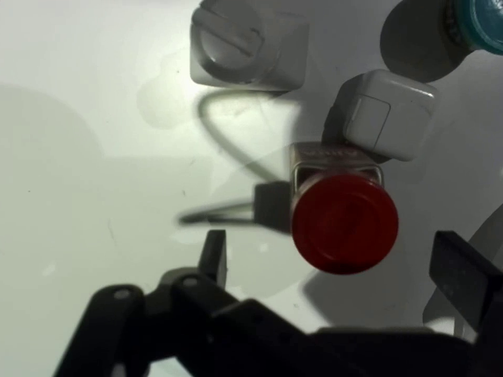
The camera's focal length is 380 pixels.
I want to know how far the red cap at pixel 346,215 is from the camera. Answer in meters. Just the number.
0.156
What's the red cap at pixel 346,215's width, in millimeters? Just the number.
43
